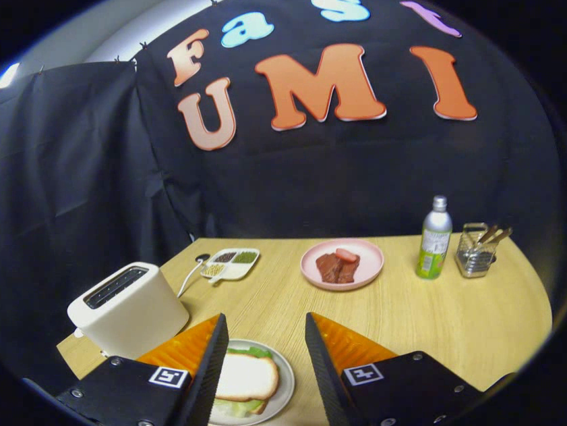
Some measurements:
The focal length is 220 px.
- less depth (the toaster at 129,310 vs the spot at 238,197): the toaster at 129,310
- 3D dist the plate at 285,384 to the toaster at 129,310: 28 centimetres
- depth excess of the spot at 191,259 over the leafy greens at 250,352: 44 centimetres
- depth of the plate at 285,384: 22 centimetres
